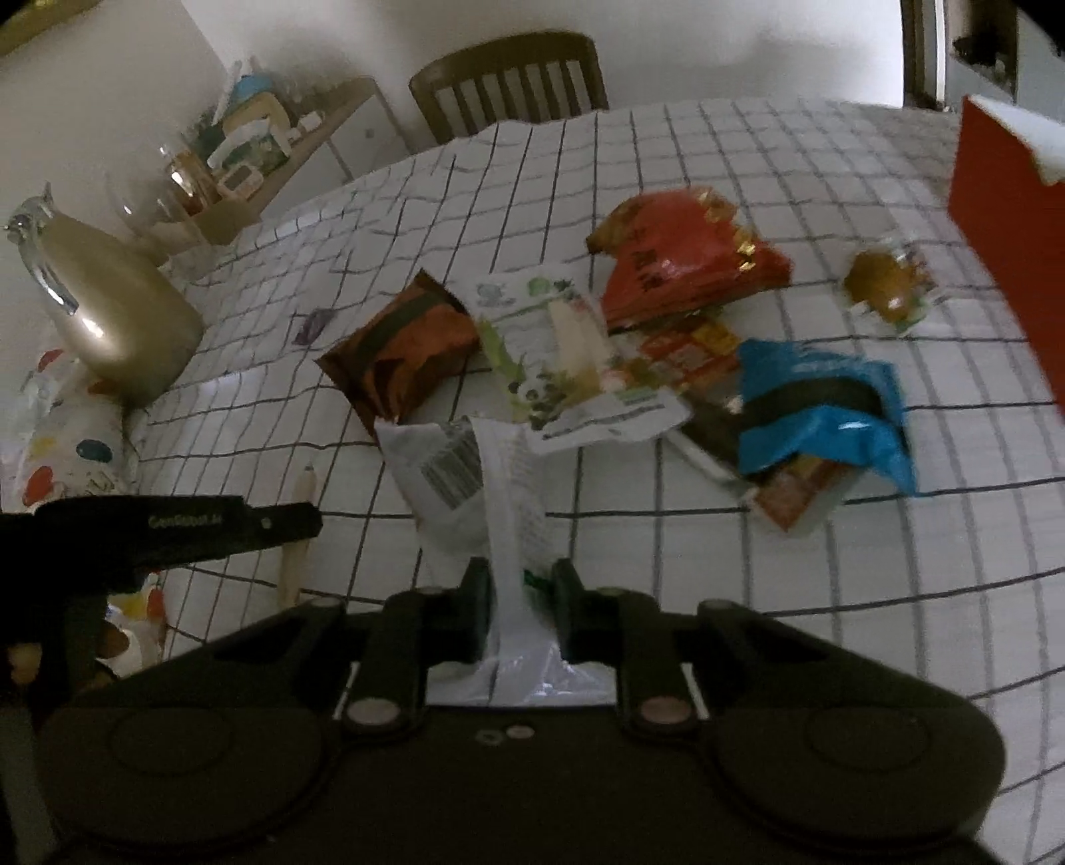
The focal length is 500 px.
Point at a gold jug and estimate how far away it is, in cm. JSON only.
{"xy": [120, 319], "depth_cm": 38.5}
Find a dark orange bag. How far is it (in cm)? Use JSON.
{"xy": [406, 339], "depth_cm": 26.3}
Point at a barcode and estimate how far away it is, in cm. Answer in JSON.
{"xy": [452, 480], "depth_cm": 16.9}
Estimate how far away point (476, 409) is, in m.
0.277
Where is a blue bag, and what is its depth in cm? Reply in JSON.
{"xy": [819, 406], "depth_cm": 16.1}
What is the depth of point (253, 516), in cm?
15.5
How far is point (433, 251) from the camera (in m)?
0.388
